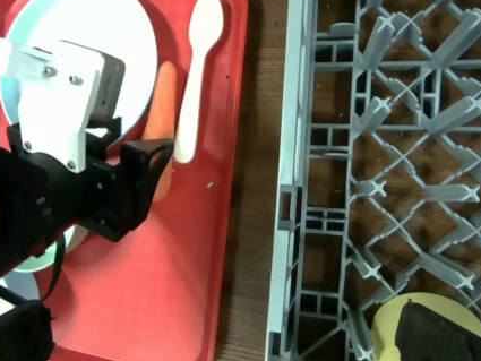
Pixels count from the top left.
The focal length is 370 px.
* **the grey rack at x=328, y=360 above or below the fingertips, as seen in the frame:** below
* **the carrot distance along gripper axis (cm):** 26
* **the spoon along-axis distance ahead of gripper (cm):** 30
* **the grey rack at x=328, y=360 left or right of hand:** right
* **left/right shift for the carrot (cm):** left: 6
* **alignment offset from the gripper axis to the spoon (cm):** left: 2; up: 7
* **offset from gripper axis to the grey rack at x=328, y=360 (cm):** right: 9; down: 19
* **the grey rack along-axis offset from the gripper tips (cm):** 15
